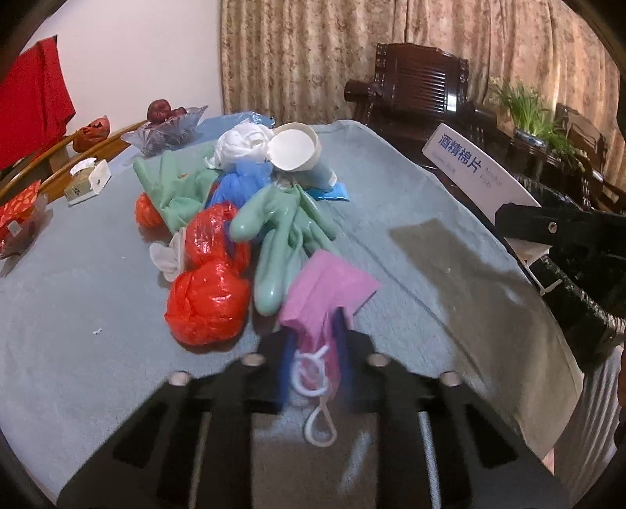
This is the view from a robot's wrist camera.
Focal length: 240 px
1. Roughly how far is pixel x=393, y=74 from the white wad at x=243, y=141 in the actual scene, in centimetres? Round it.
180
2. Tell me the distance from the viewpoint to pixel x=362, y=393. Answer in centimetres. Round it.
6
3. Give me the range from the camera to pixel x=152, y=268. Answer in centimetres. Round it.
18
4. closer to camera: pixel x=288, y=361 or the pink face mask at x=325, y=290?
pixel x=288, y=361
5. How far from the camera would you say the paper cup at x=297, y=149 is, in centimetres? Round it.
20
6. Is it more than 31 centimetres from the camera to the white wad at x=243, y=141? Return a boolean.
False
